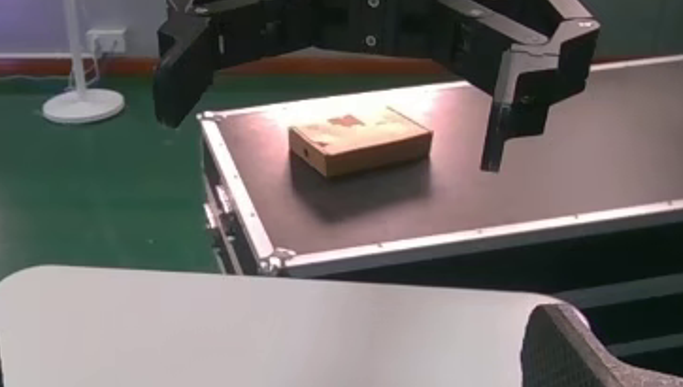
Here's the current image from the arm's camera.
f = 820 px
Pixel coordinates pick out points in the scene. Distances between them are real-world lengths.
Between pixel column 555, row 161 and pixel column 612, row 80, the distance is 0.56 m.
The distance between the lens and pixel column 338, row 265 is 1.36 m.
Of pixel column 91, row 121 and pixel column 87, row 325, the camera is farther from pixel column 91, row 121.
